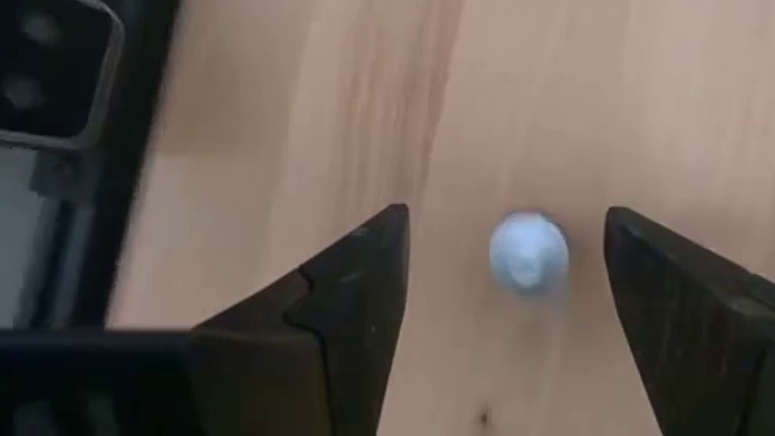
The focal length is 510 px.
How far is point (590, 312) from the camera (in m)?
0.139
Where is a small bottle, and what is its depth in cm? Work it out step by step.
Position in the image: (529, 248)
Endpoints: (529, 212), (529, 295)
Size in the image = 295 - 212 = 83 px
Real size ≈ 2.2 cm
Depth = focal length * real size / size in the image = 510 * 2.2 / 83 = 13.5 cm
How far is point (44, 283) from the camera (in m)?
0.157
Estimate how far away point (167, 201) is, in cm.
16.1
